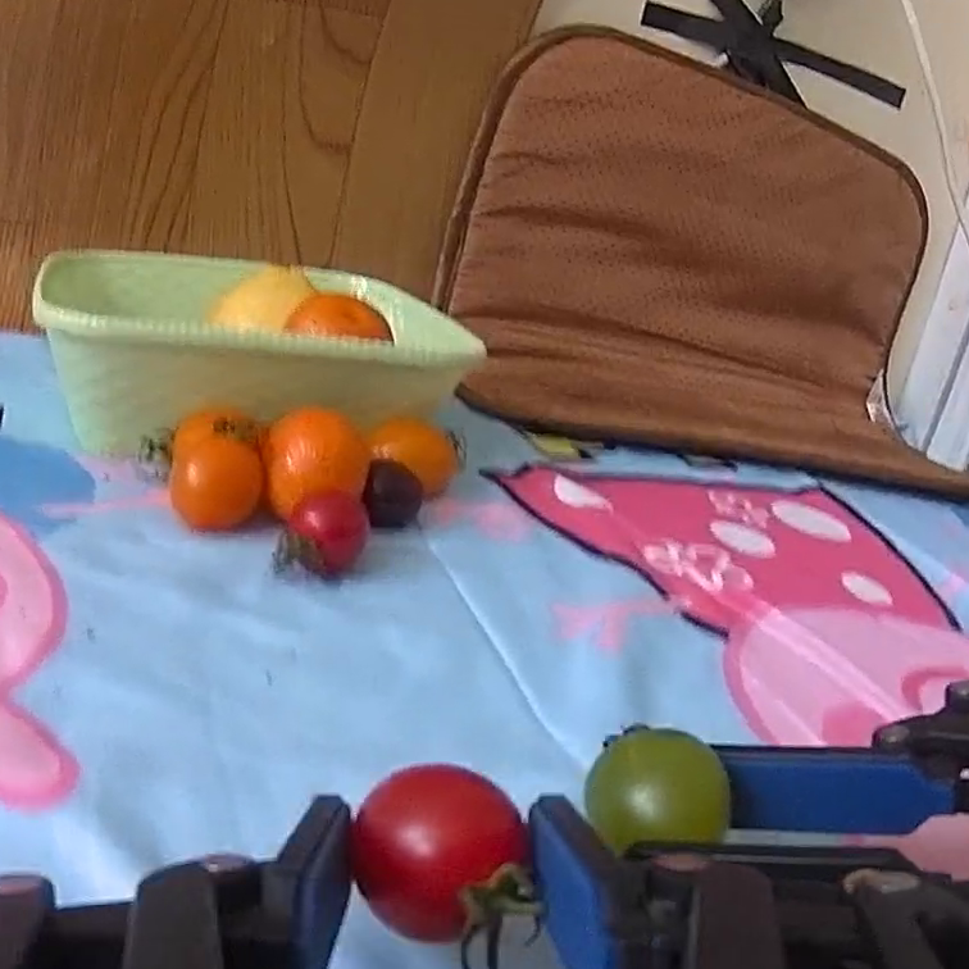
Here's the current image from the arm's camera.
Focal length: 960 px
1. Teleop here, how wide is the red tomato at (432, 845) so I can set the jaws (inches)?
1.1
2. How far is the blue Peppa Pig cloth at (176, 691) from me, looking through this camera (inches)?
8.7
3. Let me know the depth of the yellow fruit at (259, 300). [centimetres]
36.1
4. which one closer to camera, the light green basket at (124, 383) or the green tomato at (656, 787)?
green tomato
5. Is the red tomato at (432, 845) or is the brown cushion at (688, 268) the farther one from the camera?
brown cushion
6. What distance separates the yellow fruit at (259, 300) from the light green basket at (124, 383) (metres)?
0.077
